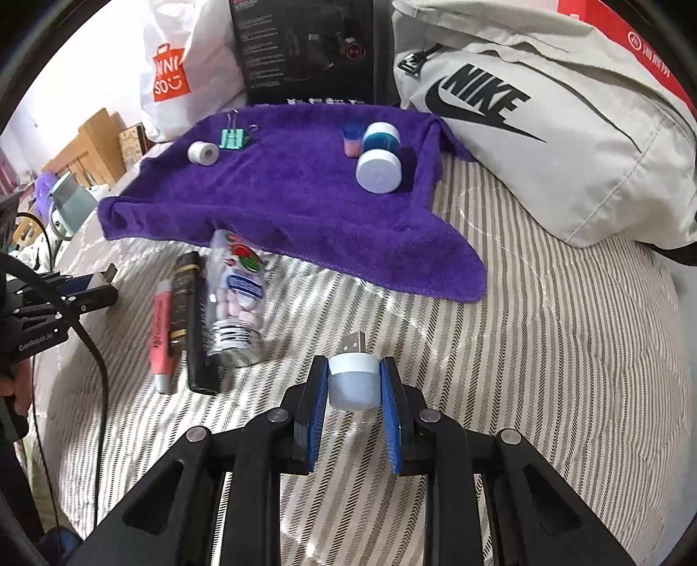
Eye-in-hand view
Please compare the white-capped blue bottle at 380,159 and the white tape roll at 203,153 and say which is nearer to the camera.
The white-capped blue bottle

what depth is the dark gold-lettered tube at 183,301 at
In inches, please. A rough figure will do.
6 in

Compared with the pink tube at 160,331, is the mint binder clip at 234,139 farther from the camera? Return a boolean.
True

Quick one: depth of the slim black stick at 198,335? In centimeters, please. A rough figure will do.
14 cm

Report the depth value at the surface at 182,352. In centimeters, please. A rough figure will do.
15 cm

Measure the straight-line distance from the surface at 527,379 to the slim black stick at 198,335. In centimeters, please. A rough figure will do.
20 cm

